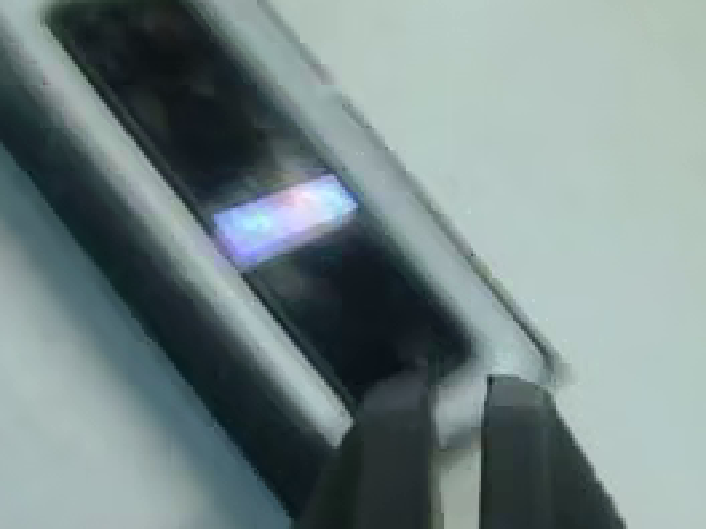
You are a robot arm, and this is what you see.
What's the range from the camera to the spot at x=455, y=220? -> Roughly 16.7 centimeters.
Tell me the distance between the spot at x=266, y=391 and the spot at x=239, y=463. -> Roughly 1.4 centimeters.
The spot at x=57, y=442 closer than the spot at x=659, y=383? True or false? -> True.
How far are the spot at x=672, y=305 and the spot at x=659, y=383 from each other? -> Roughly 2.5 centimeters.
